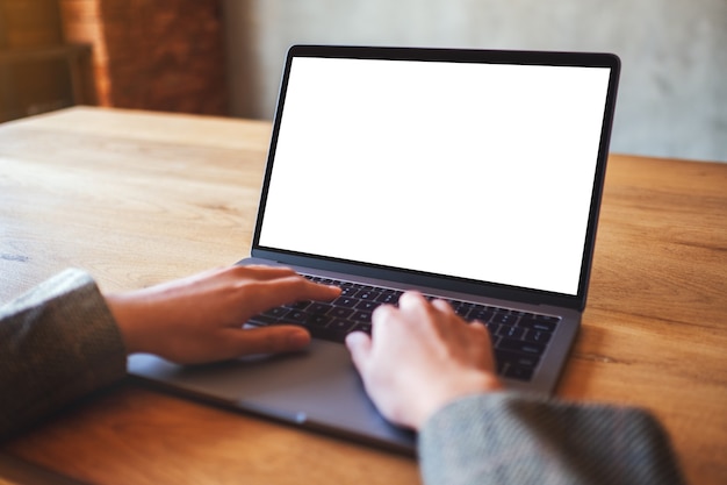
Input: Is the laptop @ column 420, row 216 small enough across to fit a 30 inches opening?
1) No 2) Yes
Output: 2
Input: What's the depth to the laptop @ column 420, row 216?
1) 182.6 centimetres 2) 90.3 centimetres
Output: 2
